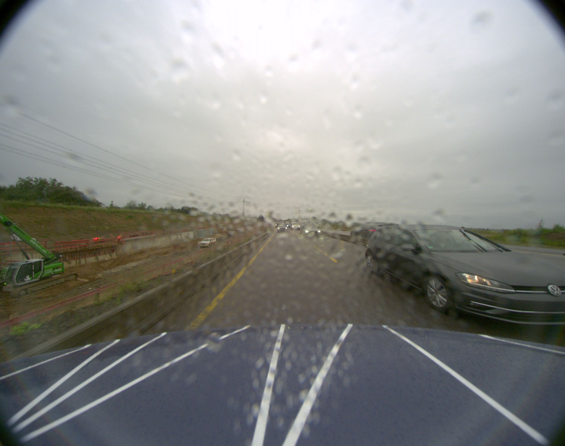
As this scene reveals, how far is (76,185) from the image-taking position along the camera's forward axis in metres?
51.6

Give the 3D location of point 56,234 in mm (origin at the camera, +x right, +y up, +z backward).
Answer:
(-34262, -1375, -29872)

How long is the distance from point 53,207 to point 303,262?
49319 mm

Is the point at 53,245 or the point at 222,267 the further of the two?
the point at 53,245

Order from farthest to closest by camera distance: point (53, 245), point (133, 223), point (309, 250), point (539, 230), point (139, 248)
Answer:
point (133, 223) > point (139, 248) > point (53, 245) > point (539, 230) > point (309, 250)

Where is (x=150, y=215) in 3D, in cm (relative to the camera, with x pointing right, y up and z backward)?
(-3842, 282, -5742)

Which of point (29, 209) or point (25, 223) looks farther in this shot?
point (29, 209)

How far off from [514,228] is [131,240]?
56888mm

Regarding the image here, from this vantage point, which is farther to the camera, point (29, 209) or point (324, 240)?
point (29, 209)

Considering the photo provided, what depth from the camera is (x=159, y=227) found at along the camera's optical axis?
5381 centimetres

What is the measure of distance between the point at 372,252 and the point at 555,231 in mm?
23390

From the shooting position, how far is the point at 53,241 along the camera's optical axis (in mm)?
28118

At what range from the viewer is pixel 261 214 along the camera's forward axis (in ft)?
92.5

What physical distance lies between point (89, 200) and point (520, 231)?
8002cm

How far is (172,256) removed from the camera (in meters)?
31.4

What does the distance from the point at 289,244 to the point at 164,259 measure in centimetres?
2325

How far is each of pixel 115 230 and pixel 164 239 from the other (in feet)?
36.1

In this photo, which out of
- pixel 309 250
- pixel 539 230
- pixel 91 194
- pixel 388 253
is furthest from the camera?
pixel 91 194

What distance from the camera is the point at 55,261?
19.2 m

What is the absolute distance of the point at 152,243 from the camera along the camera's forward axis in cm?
4528

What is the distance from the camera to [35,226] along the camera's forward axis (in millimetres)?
28856

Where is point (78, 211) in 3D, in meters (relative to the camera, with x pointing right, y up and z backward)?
(-39.28, 2.59, -37.93)

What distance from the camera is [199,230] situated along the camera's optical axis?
232 feet
